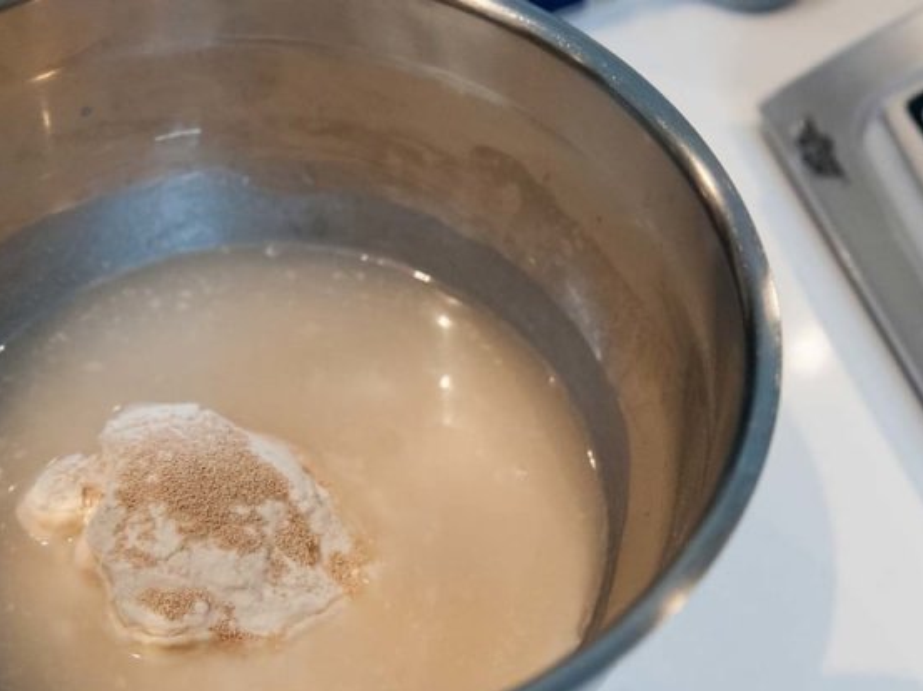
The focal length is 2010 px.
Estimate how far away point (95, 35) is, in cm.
47.7
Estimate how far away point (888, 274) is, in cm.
52.0
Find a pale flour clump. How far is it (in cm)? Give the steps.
Location: (197, 528)
Endpoints: (40, 474), (361, 581)
Size in the image = √((361 − 40)² + (581 − 474)²) = 338 px
Physical size ≈ 7.8 cm
Distance from the camera = focal length × physical size ÷ size in the image = 2010 × 7.8 ÷ 338 = 46.4 cm
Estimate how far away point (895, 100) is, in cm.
52.8
